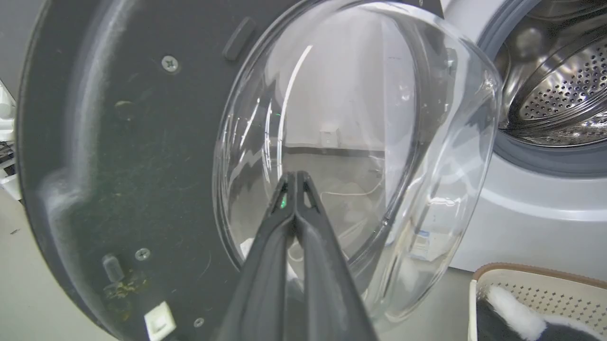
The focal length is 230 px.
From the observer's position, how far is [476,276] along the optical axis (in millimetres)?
456

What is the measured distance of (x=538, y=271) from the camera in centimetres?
40.4

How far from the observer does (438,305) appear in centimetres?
53.3

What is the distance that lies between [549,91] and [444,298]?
18.95 inches

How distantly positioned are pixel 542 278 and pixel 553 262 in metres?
0.075

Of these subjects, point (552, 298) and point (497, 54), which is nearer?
point (497, 54)

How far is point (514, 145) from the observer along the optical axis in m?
0.390

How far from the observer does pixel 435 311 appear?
1.719 ft

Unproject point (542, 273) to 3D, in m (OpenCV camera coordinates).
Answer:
(0.443, 0.200, 0.402)

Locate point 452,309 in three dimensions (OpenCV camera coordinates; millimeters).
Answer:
(342, 330, 513)

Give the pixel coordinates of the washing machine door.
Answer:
(118, 142)

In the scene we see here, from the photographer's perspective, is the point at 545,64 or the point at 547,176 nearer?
the point at 545,64

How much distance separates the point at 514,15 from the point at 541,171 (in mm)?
267

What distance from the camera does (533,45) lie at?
1.031 feet

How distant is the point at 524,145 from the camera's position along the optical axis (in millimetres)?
384

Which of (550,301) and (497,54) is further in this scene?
(550,301)

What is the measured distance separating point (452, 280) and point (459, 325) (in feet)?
0.367

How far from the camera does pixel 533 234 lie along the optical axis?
17.04 inches
